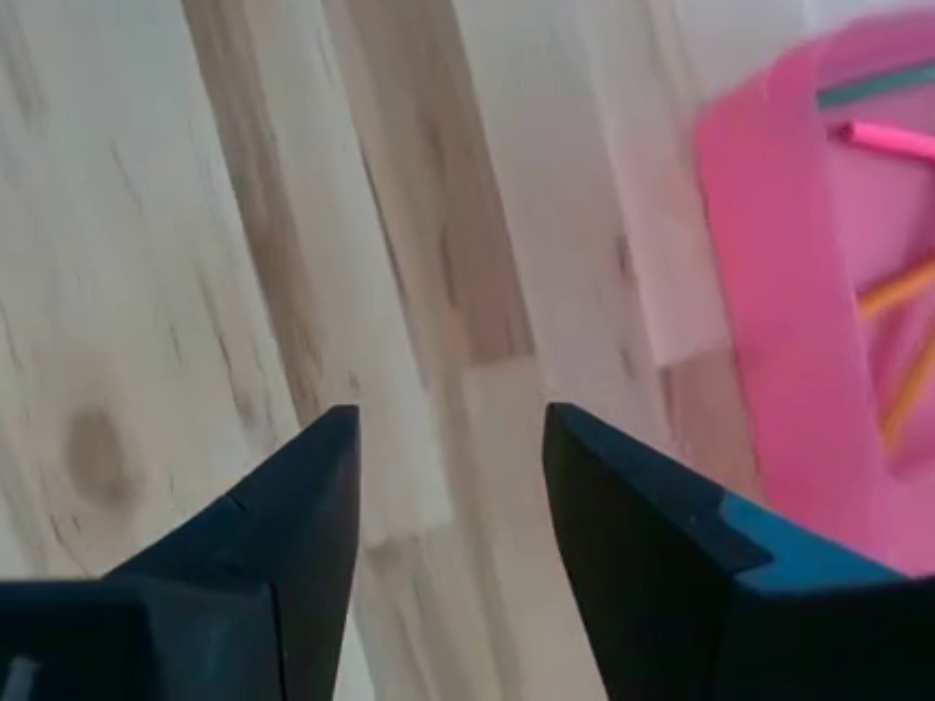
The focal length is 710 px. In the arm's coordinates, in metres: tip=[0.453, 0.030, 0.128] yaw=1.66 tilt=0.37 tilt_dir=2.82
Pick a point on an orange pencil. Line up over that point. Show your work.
Orange pencil: at (897, 416)
Spot straight below the gripper: (368, 362)
Gap right in the image ≈ 0.218 m
Gap up in the image ≈ -0.026 m
Image right, in the arm's axes = (cos(yaw), sin(yaw)) = (cos(1.66), sin(1.66)) = (-0.089, 0.996)
Image up, in the arm's axes = (-sin(yaw), cos(yaw)) = (-0.996, -0.089)
Move = gap right × image right + gap up × image up = 0.218 × (-0.089, 0.996) + (-0.026) × (-0.996, -0.089) = (0.006, 0.219) m
New position = tip + move = (0.453, 0.030) + (0.006, 0.219) = (0.459, 0.249) m
Length of the move = √(0.006² + 0.219²) = 0.219 m
Lined up before moving (within 0.02 m)? 0.219 ≥ 0.02, so no
